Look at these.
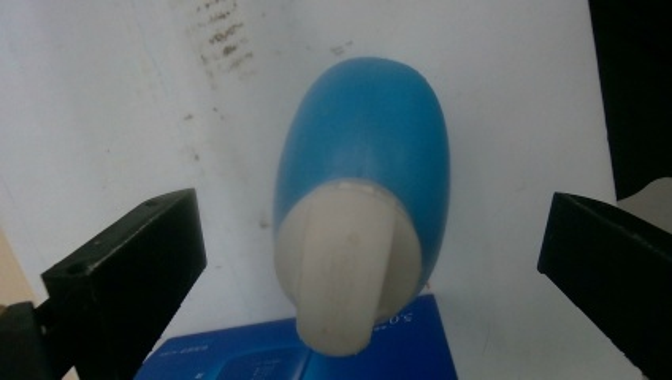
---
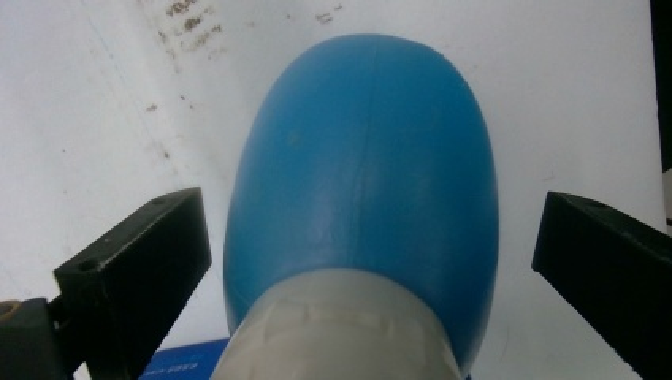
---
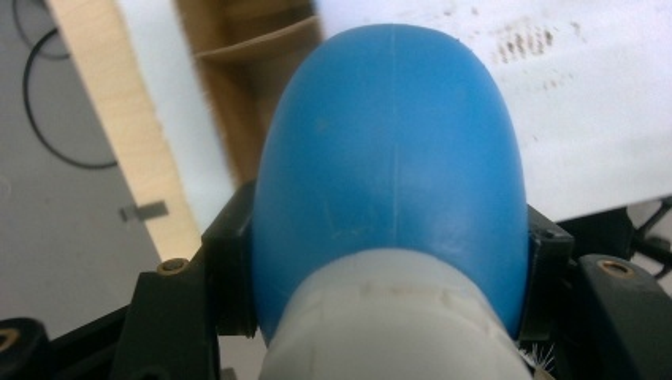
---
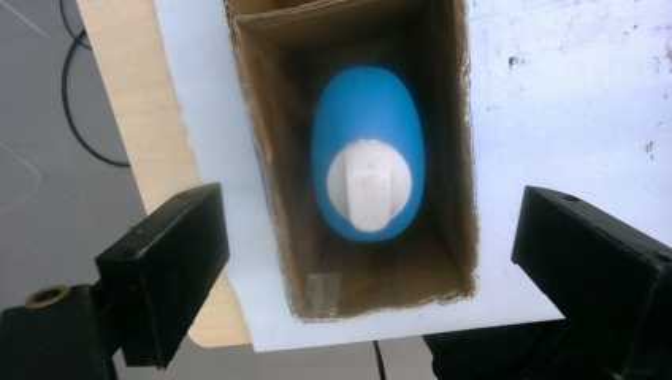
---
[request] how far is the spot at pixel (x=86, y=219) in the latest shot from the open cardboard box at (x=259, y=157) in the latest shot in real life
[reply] roughly 49.4 inches
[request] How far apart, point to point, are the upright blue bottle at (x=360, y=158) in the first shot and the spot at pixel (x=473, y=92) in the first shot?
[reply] roughly 7.4 inches
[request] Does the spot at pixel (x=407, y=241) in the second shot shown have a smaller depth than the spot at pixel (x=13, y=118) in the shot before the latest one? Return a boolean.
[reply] true
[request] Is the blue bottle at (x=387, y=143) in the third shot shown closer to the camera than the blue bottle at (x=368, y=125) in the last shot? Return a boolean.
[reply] true
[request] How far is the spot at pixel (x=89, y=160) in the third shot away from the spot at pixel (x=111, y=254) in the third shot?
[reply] roughly 13.2 inches
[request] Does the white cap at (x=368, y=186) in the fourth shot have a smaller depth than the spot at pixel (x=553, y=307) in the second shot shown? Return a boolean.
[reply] true
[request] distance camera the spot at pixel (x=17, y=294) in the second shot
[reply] roughly 11.5 inches
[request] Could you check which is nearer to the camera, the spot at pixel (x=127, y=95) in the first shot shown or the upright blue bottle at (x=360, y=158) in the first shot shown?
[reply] the upright blue bottle at (x=360, y=158) in the first shot shown
